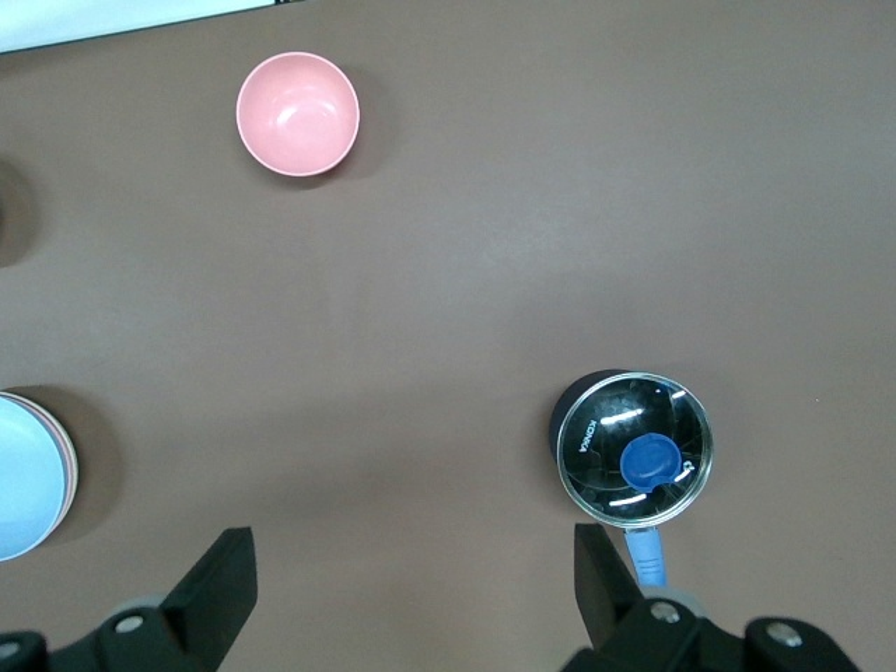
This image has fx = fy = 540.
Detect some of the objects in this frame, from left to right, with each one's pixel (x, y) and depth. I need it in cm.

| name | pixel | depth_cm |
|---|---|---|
| light blue plate | [32, 473] | 64.5 |
| pink bowl | [298, 112] | 63.9 |

